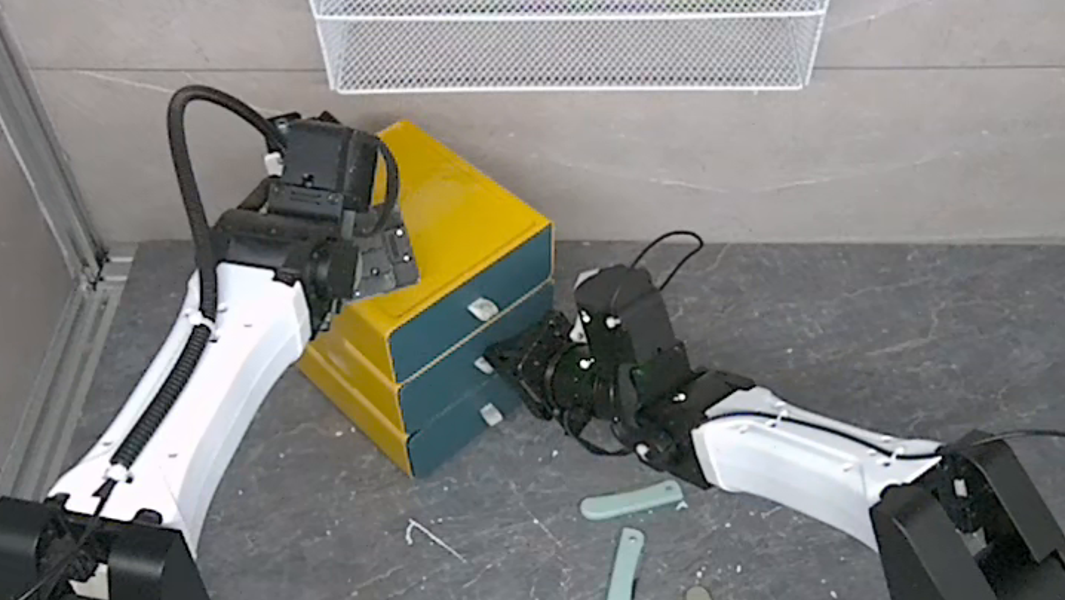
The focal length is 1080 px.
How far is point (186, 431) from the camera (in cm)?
54.4
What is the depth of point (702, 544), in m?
0.996
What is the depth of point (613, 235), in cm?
126.6
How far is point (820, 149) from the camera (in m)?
1.169
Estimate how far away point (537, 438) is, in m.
1.068
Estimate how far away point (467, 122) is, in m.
1.152
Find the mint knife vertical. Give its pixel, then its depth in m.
(622, 585), 0.962 m
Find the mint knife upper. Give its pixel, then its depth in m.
(611, 504), 1.007 m
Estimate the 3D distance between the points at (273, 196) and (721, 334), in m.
0.592
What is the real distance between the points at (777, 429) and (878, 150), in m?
0.566
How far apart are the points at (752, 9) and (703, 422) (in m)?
0.373
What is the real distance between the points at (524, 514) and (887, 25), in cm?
58.7
